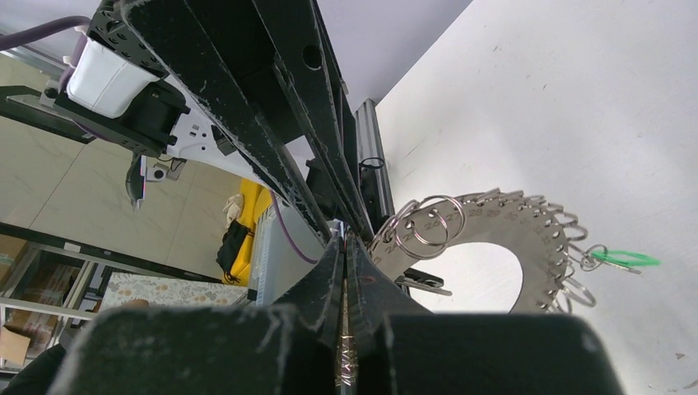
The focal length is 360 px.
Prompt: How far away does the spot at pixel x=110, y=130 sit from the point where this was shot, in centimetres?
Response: 42.6 centimetres

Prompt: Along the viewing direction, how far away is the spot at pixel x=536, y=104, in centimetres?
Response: 43.0 centimetres

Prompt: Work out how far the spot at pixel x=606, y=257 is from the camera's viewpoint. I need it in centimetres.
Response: 30.2 centimetres

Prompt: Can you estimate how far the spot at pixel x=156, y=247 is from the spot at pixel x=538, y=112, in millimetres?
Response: 2704 millimetres

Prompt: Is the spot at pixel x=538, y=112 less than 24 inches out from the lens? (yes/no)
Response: Yes

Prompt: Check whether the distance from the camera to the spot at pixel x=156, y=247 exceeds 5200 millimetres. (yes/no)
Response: No

